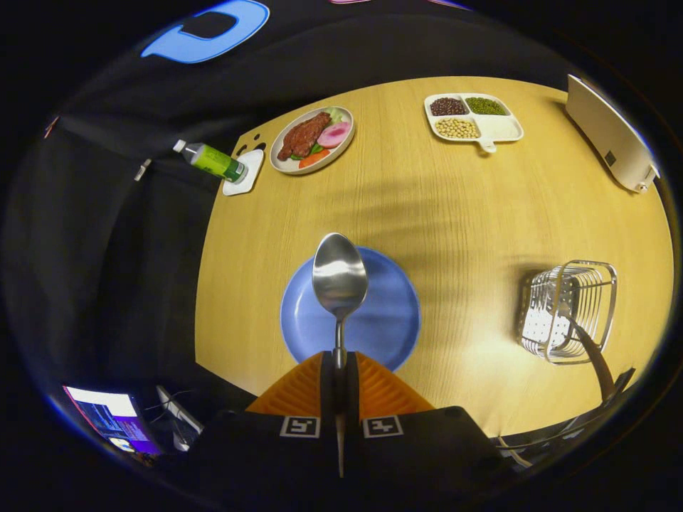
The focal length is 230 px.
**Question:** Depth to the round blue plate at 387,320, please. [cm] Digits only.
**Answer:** 27.5

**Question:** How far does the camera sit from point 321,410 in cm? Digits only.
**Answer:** 7.5

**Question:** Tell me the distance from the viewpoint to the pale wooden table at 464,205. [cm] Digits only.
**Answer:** 27.0

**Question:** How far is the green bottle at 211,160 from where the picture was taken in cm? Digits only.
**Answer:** 44.1

